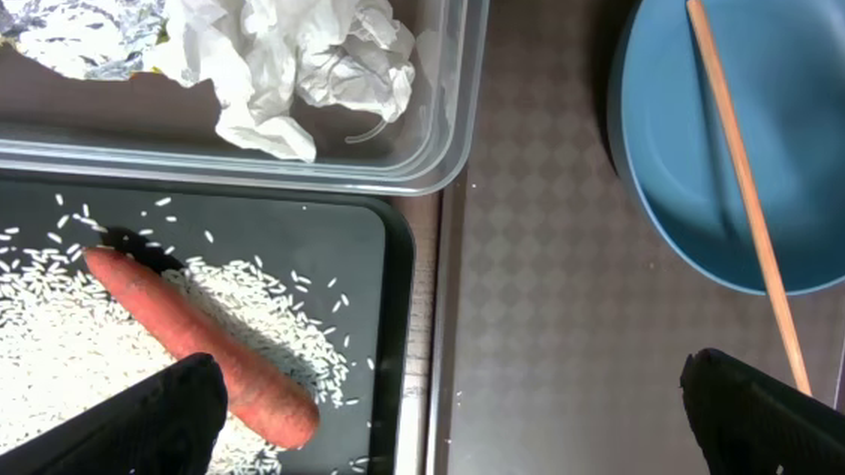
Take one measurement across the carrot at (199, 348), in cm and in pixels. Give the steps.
Actual span ~ 13.1 cm
Opposite edges: (84, 258), (312, 436)
Span in the image = sqrt((312 - 84)**2 + (436 - 258)**2) = 289 px
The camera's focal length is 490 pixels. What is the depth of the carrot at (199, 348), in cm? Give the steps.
Distance = focal length * actual span / span in the image = 490 * 13.1 / 289 = 22.2 cm
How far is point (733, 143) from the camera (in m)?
0.270
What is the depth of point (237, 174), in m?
0.158
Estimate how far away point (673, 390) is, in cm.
30.2
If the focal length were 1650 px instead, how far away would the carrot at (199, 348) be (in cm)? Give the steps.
Distance = focal length * actual span / span in the image = 1650 * 13.1 / 289 = 74.8 cm
